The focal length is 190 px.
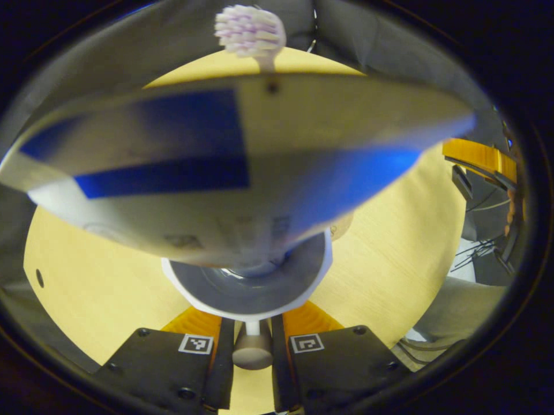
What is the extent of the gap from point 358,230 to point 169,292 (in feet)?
0.927

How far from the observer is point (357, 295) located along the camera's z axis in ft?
0.658

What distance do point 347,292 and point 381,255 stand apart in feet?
0.243

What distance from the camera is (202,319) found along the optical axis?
80 millimetres

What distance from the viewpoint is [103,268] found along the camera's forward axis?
193 mm

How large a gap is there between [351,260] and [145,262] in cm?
29.4

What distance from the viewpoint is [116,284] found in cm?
19.0

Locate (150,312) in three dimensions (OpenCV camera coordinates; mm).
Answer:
(-189, 188, 188)

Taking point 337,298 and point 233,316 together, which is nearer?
point 233,316

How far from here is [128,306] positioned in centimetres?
18.1

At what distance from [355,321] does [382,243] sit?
5.10 inches

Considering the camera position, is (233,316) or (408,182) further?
(408,182)

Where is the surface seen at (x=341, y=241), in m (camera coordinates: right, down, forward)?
(0.084, 0.048, 0.221)

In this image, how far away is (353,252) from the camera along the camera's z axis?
217mm

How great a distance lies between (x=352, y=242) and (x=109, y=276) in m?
0.390

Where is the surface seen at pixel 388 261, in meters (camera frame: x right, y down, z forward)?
(0.163, 0.085, 0.216)

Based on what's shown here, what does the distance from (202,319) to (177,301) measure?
0.581 feet

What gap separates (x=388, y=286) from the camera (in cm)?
20.6

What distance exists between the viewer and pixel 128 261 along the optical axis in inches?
8.08

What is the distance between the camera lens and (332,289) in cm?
20.2
